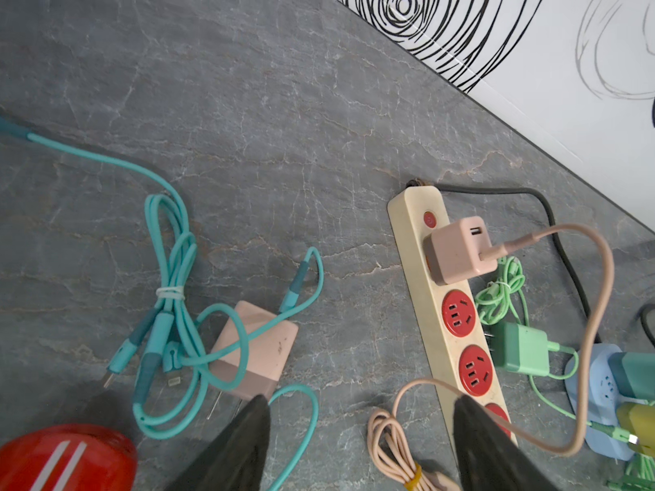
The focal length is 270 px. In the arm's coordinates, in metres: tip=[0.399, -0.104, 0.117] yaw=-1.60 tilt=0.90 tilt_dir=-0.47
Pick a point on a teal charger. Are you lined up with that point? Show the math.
Teal charger: pixel (640, 370)
Going straight down, the gripper lands at: (287, 374)
Error right in the image ≈ 0.361 m
Error up in the image ≈ -0.007 m
Image right, in the arm's axes = (cos(yaw), sin(yaw)) = (cos(-1.60), sin(-1.60)) = (-0.029, -1.000)
Image up, in the arm's axes = (-sin(yaw), cos(yaw)) = (1.000, -0.029)
Move = error right × image right + error up × image up = 0.361 × (-0.029, -1.000) + (-0.007) × (1.000, -0.029) = (-0.017, -0.361) m
New position = tip + move = (0.399, -0.104) + (-0.017, -0.361) = (0.382, -0.465) m
Distance to move = √((-0.017)² + (-0.361)²) = 0.361 m
Lined up (within 0.02 m)? 0.361 ≥ 0.02, so no
